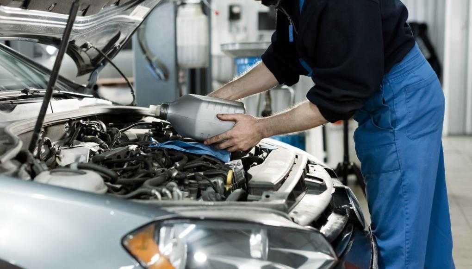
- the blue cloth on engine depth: 2.48 metres.
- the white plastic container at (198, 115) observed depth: 2.51 metres.
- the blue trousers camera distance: 2.43 metres.
